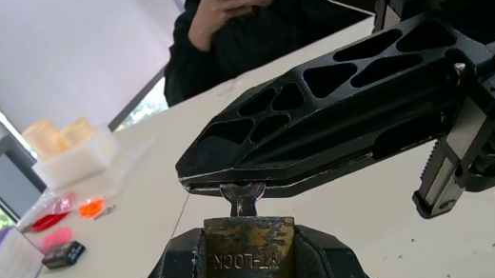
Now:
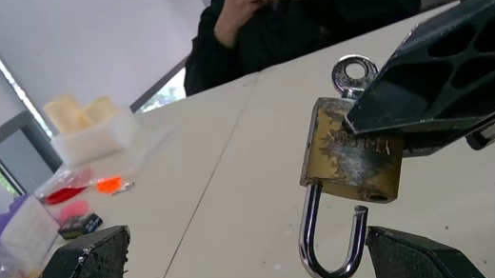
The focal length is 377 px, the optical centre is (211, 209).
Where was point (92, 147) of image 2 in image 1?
[74, 169]
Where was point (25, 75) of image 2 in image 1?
[4, 99]
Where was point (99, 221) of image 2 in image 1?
[82, 248]
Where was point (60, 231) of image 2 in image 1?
[44, 262]
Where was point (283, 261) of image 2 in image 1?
out of view
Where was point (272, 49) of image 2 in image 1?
[248, 51]
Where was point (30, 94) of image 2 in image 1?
[11, 117]
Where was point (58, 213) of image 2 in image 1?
[42, 242]
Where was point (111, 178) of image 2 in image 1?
[93, 201]
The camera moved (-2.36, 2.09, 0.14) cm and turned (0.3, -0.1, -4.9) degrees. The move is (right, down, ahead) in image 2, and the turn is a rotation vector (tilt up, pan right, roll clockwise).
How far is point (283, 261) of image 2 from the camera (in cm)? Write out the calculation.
Same point in image 1: out of view, so can't triangulate
Estimated depth ≈ 26.1 cm
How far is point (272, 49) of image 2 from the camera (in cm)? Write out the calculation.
Same point in image 1: (248, 51)
Lens distortion: small
Corrected for the turn = (248, 51) rotated by (-0.3, 0.1, 4.9) degrees = (262, 57)
Shift in x = 262 - 272 = -10 px
Pixels from centre = 262 - 211 = 51 px
Depth = (focal length · move right - pixels from centre · move ahead) / shift = (377 · (-2.36) - 51 · 0.14) / (-10) = (-889.72 - 7.14) / (-10) = -896.86 / (-10) = 89.7 cm
